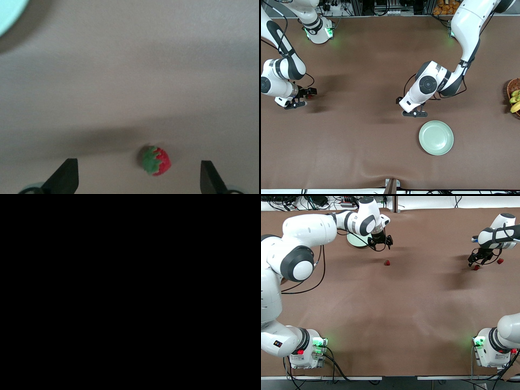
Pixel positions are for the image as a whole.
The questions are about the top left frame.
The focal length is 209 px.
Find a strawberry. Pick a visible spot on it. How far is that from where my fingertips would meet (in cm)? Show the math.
Where the fingertips would meet: at (139, 171), depth ≈ 16.4 cm
Strawberry: at (155, 161), depth ≈ 23.3 cm
Forward = object depth - fingertip depth = 23.3 - 16.4 = 6.9 cm
Right of the fingertips ≈ 1.4 cm
Down from the fingertips ≈ 1.4 cm
Straight-line distance = √(forward² + right² + down²) = √(6.9² + 1.4² + 1.4²) = 7.2 cm
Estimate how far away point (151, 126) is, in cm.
24.2
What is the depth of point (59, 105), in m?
0.22
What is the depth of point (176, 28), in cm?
22.0
